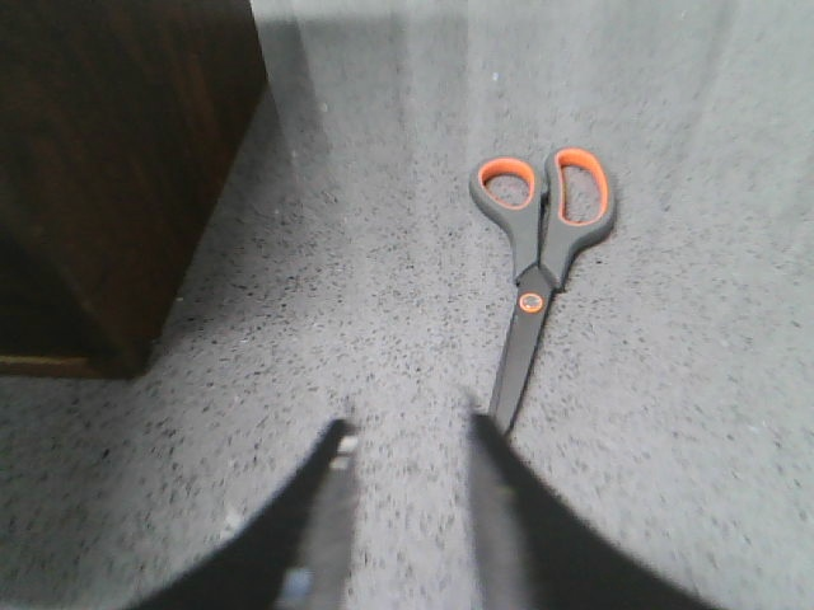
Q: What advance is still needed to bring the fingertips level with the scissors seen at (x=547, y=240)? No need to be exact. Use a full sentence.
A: Projected onto the approach axis, the distance from the fingertips to the scissors seen at (x=547, y=240) comes to 20 centimeters.
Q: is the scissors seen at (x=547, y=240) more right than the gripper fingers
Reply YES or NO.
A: YES
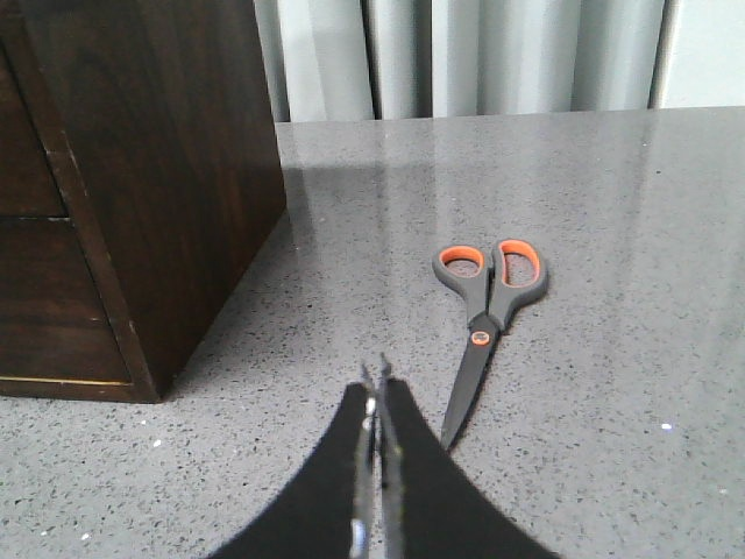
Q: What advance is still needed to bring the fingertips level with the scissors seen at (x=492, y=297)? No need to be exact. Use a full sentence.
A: Projected onto the approach axis, the distance from the fingertips to the scissors seen at (x=492, y=297) comes to 23 centimeters.
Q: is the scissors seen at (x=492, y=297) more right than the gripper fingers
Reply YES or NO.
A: YES
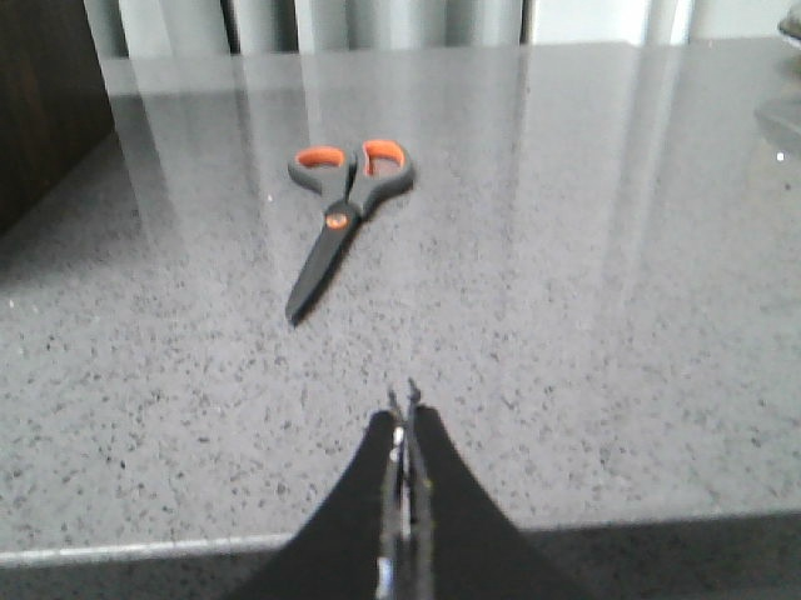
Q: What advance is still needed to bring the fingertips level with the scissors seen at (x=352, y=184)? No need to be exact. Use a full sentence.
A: Projected onto the approach axis, the distance from the fingertips to the scissors seen at (x=352, y=184) comes to 26 centimeters.
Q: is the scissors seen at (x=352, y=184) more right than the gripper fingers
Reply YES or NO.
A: NO
